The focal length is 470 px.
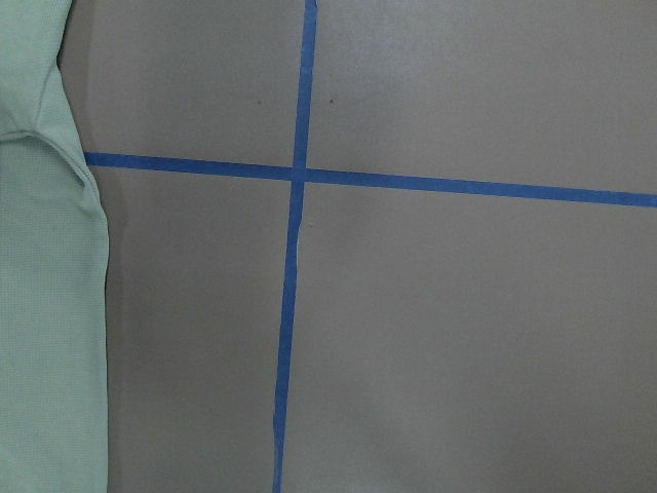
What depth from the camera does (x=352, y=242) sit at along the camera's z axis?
36.4cm

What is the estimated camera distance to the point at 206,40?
0.357 meters

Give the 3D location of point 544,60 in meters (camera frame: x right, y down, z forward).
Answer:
(0.166, -0.143, 0.365)

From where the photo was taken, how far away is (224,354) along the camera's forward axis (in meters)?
0.363

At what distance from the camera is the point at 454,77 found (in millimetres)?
363

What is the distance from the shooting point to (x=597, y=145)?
369mm

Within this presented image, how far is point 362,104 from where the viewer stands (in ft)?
1.186

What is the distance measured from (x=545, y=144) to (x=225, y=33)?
0.259 m

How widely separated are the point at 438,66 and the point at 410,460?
30.6cm

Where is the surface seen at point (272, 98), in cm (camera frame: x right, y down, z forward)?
(-4.3, -11.1, 35.9)

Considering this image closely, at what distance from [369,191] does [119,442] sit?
0.270 meters

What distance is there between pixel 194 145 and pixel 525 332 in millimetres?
293

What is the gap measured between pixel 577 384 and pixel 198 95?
14.56 inches

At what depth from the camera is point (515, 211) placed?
0.368 metres

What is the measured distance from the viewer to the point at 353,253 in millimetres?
364

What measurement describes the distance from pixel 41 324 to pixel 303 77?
271mm

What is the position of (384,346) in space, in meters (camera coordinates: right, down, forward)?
(0.042, 0.079, 0.367)

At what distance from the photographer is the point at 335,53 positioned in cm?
36.0
